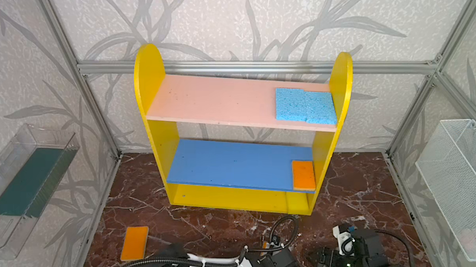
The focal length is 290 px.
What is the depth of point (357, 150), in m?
1.273
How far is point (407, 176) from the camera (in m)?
1.187
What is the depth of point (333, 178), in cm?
115.5
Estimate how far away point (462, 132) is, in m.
0.840
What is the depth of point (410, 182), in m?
1.174
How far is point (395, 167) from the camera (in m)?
1.248
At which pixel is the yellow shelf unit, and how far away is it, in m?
(264, 145), 1.236 m
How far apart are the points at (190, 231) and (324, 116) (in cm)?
58.0
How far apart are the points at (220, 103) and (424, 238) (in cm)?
84.8
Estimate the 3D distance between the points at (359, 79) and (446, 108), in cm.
29.6
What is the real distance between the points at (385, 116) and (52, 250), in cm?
127.1
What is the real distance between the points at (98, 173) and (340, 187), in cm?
95.7
